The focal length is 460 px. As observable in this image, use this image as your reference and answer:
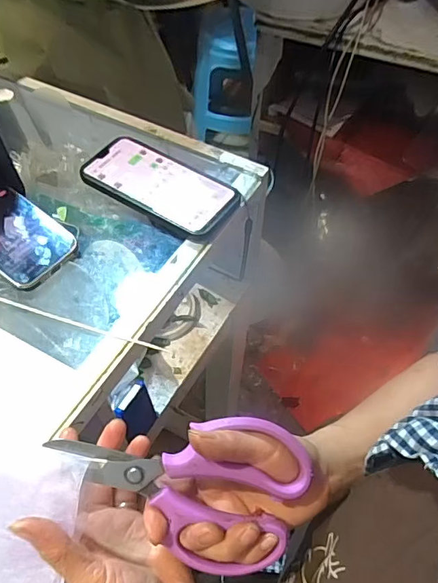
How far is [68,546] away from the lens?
8.63 inches

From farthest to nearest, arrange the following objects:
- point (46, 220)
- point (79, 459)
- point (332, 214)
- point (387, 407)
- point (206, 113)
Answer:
1. point (206, 113)
2. point (332, 214)
3. point (46, 220)
4. point (387, 407)
5. point (79, 459)

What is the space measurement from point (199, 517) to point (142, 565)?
5.2 cm

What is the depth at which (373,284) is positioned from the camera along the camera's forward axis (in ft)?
3.454

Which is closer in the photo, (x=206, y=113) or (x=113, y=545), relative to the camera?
(x=113, y=545)

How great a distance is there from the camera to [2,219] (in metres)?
0.451

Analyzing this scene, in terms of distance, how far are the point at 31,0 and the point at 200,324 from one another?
47.4cm

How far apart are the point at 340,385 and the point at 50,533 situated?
1.048 m

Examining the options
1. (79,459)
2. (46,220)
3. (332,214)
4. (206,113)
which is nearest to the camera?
(79,459)

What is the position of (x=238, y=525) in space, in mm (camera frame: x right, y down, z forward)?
(12, 148, 257)

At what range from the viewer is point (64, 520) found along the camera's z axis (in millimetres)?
232

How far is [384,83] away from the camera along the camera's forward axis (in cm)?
93.6

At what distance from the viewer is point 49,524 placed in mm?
218

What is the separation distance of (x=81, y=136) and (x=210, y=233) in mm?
271

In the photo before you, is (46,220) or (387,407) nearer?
(387,407)

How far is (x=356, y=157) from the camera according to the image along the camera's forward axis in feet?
2.856

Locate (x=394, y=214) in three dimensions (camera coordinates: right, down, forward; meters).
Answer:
(0.335, -0.121, 0.933)

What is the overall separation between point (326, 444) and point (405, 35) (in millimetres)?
691

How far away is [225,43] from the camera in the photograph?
1.650 meters

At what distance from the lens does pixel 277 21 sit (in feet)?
2.661

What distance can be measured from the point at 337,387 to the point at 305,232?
42.2 centimetres

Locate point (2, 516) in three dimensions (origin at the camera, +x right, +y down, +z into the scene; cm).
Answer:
(-12.2, 13.0, 23.6)

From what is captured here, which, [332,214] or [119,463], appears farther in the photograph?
[332,214]
